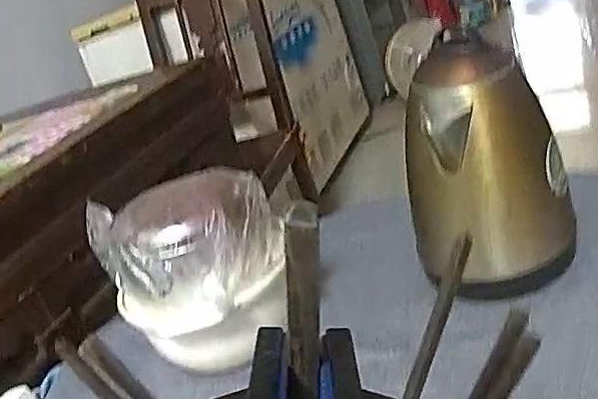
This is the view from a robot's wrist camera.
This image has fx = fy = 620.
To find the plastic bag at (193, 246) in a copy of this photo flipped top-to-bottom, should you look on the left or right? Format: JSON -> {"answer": "left"}
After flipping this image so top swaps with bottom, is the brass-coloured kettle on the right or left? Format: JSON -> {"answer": "right"}
